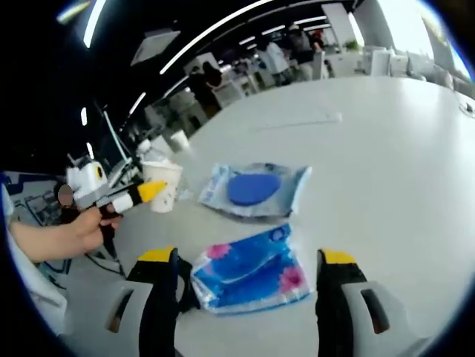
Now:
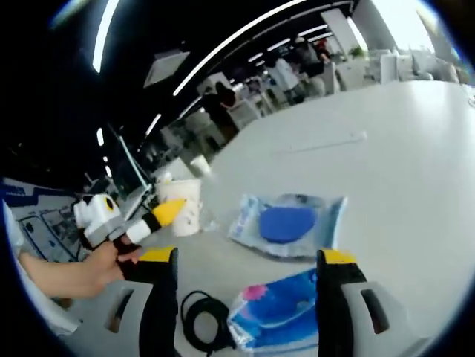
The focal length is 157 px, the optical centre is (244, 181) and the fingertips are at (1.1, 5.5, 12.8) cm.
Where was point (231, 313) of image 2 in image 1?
[194, 268]
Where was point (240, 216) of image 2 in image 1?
[210, 182]
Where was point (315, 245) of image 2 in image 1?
[276, 206]
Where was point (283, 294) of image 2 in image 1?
[245, 252]
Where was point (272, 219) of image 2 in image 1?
[240, 184]
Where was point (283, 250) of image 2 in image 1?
[246, 211]
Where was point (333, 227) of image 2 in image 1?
[295, 191]
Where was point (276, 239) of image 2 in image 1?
[241, 202]
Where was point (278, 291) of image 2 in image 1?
[240, 250]
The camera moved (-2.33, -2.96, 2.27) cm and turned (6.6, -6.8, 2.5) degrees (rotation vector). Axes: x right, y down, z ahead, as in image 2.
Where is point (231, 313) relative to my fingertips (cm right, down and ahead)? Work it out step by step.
Same point in image 1: (194, 268)
Lens distortion: too large to triangulate
Depth by eye ≈ 14.9 cm
Right of the camera ≈ -1.7 cm
Down from the camera ≈ 17.0 cm
Offset = (right, down, depth) − fingertips = (-1.7, 17.0, 14.9) − (1.1, 5.5, 12.8) = (-2.8, 11.5, 2.1) cm
Between the fingers? no
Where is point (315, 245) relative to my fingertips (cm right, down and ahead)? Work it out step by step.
Same point in image 1: (276, 206)
Lens distortion: too large to triangulate
Depth by eye ≈ 19.5 cm
Right of the camera ≈ 10.0 cm
Down from the camera ≈ 9.1 cm
Offset = (right, down, depth) − fingertips = (10.0, 9.1, 19.5) − (1.1, 5.5, 12.8) = (8.9, 3.6, 6.7) cm
Between the fingers? no
